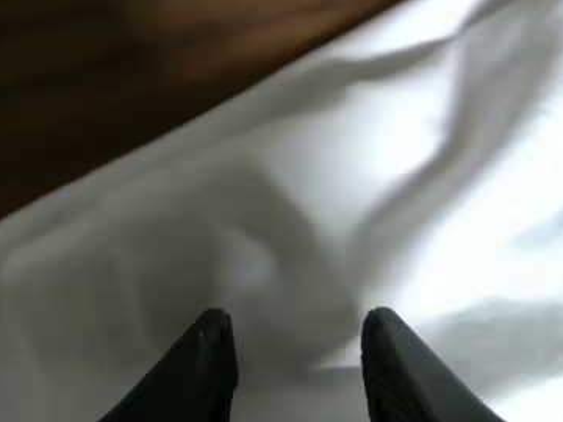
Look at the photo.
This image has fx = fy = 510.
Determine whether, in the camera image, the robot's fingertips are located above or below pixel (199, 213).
below
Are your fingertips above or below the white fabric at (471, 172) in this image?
below
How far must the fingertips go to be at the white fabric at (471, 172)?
about 5.6 cm
